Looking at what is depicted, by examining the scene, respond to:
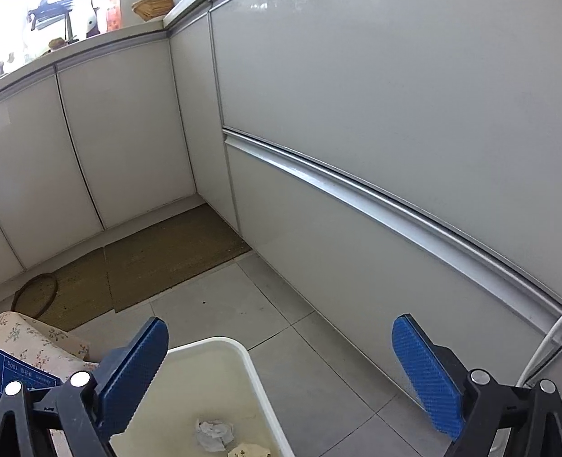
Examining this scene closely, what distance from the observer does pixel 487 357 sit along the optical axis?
23.2cm

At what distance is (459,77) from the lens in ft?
0.583

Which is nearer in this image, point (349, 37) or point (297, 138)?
point (349, 37)

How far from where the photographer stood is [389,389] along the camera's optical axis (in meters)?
0.482

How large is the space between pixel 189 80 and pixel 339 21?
607mm

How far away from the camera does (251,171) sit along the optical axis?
1.939 feet

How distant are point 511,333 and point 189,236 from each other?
3.207 ft

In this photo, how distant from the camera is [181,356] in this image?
0.323 metres

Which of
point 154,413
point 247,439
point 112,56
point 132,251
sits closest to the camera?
point 154,413

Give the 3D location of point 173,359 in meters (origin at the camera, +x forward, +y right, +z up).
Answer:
(0.320, -0.142, -0.172)

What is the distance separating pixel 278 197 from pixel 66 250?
905mm

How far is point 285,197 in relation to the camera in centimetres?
51.1

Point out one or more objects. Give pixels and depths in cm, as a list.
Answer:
- crumpled grey-white paper ball [216,435]: 38.2 cm

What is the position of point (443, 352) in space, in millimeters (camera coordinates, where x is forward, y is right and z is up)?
(74, 54, -40)

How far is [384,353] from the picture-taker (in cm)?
41.5

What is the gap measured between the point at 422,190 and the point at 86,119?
3.159 feet

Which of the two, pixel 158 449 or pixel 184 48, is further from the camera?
pixel 184 48

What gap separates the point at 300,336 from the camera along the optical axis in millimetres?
625
